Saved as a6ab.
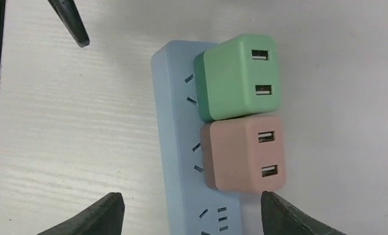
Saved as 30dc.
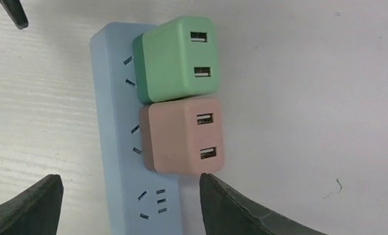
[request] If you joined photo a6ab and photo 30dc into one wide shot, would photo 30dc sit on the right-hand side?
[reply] Yes.
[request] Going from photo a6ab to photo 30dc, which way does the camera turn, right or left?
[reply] Right.
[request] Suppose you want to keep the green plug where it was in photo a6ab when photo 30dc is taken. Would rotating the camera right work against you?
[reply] Yes.
